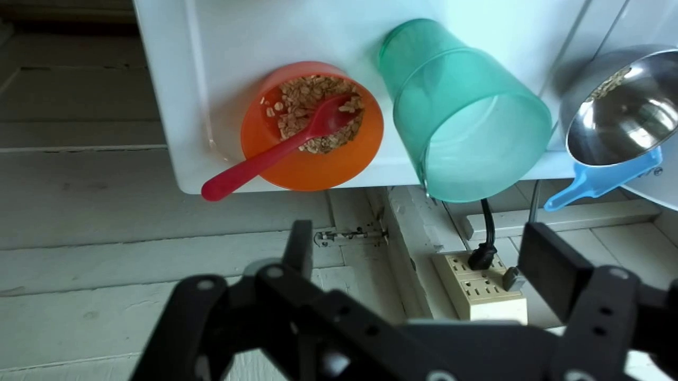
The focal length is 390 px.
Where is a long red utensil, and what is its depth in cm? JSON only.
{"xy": [264, 159], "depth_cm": 32.1}
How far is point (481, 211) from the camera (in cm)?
69.0
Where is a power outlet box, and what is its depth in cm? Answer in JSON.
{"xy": [484, 288], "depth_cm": 49.7}
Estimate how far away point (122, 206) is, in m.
0.671
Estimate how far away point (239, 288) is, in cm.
11.5
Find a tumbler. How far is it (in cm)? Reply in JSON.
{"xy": [455, 100], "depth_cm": 22.1}
